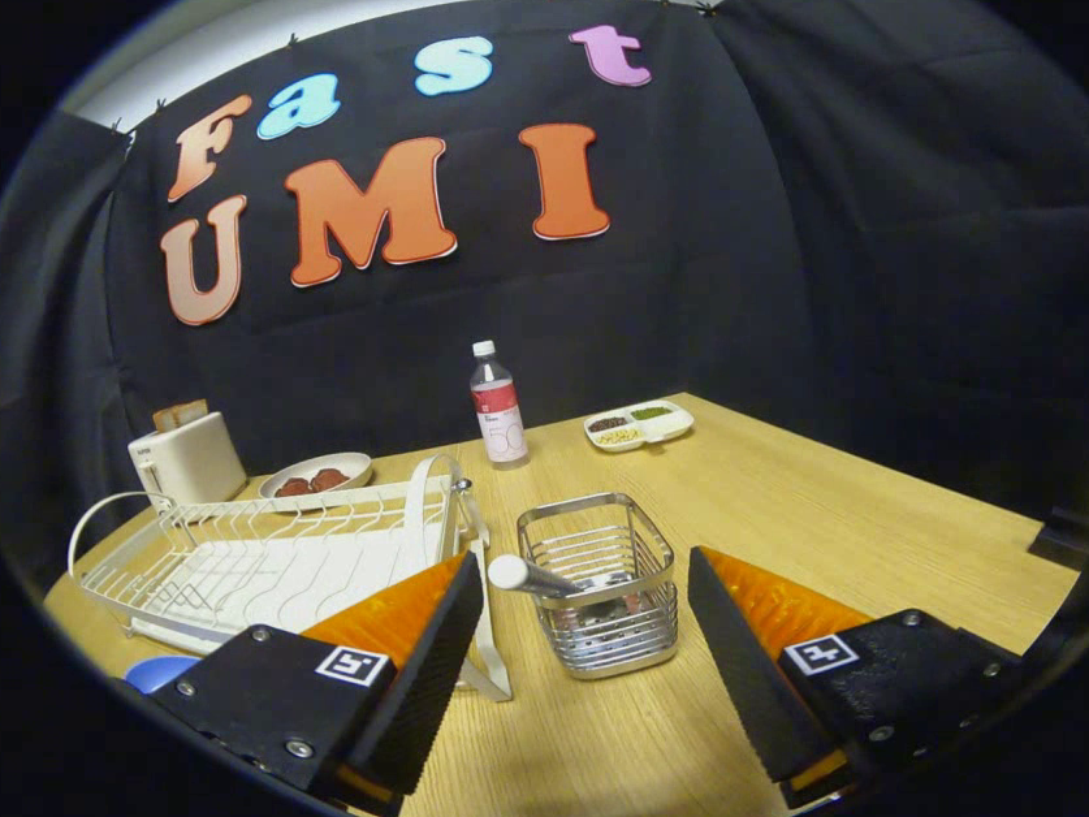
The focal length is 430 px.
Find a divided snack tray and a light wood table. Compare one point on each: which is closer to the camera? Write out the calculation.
Divided snack tray: pixel (639, 424), depth ≈ 59.3 cm
Light wood table: pixel (772, 510), depth ≈ 33.4 cm
Comparison: 33.4 < 59.3
Closer: light wood table
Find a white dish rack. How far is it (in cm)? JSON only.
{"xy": [277, 556], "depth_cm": 34.4}
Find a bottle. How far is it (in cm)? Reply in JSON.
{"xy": [497, 406], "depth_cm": 54.4}
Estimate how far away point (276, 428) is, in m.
0.724
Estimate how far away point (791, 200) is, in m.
0.839
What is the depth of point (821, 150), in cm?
70.9
